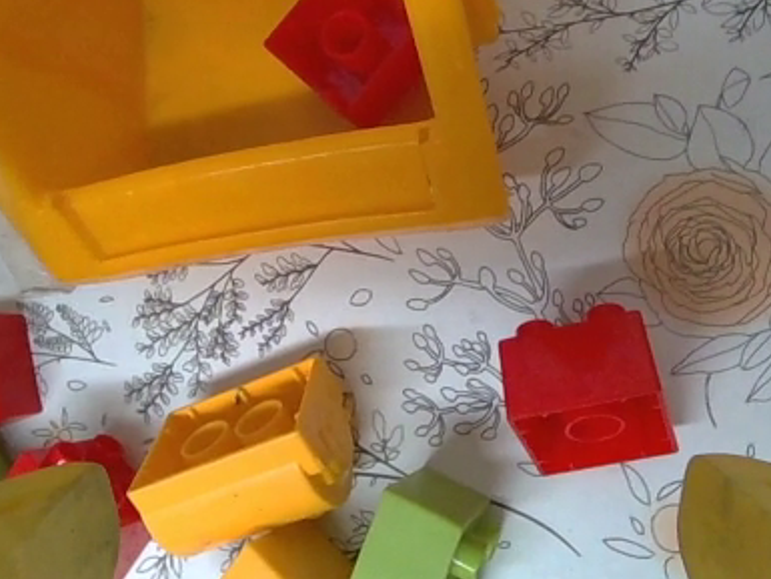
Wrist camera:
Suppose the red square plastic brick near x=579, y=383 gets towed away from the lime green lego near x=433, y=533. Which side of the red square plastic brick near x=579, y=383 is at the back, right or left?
left
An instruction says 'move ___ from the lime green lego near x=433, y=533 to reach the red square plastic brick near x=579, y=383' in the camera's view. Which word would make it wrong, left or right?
left
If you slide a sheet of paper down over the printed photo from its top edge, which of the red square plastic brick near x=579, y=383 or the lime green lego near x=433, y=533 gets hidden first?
the red square plastic brick
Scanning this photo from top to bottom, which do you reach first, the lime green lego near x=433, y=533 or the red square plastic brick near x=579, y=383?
the red square plastic brick
